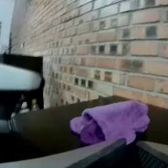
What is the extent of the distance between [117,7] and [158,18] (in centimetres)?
20.7

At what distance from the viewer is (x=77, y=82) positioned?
28.53 inches

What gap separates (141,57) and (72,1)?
2.241 feet

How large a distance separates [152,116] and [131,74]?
7.69 inches

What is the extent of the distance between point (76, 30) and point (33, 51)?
1056 mm

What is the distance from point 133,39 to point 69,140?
0.391 metres

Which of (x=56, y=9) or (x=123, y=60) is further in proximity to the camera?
(x=56, y=9)

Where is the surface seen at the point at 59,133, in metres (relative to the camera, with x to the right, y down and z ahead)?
(-0.045, 0.084, 0.207)

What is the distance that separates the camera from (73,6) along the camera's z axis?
0.735m

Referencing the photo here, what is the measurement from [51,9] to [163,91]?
120.3 cm

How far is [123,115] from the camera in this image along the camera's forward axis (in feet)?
0.568

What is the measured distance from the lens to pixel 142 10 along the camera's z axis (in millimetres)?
353

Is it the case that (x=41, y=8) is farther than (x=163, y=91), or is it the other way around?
(x=41, y=8)

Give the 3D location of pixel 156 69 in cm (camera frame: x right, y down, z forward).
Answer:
(23.4, -5.0, 33.2)

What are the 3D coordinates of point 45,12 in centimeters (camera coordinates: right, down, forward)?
(-44.8, -74.2, 119.7)

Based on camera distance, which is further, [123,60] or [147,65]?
[123,60]

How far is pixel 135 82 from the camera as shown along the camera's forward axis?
0.404 metres

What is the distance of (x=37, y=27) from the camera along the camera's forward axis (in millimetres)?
1433

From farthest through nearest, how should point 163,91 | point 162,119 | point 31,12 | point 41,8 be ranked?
1. point 31,12
2. point 41,8
3. point 163,91
4. point 162,119

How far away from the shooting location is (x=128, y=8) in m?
0.402

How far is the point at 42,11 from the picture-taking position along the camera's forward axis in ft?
4.261

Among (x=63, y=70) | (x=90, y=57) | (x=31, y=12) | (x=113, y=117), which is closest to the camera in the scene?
(x=113, y=117)

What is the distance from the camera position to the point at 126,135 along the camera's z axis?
6.42 inches
